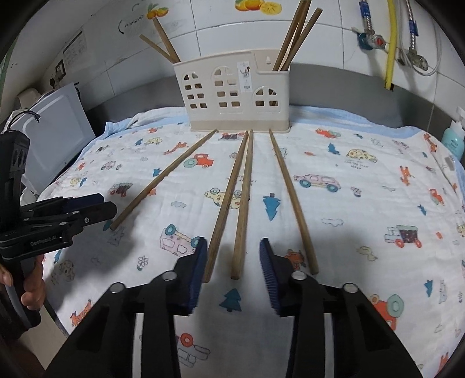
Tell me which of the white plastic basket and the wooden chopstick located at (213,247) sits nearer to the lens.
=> the wooden chopstick
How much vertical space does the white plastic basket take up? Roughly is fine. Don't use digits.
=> thirteen centimetres
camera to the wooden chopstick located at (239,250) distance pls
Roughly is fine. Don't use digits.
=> fifteen centimetres
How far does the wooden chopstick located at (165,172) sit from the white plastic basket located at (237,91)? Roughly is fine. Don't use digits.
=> seventeen centimetres
